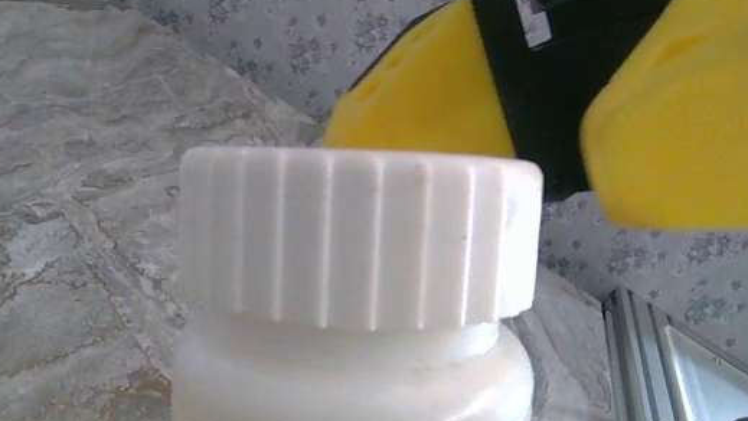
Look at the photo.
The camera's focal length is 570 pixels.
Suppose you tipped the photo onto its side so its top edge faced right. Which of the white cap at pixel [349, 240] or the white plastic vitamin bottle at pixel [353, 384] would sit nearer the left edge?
the white plastic vitamin bottle
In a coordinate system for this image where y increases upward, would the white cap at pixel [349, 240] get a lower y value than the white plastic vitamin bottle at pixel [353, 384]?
no
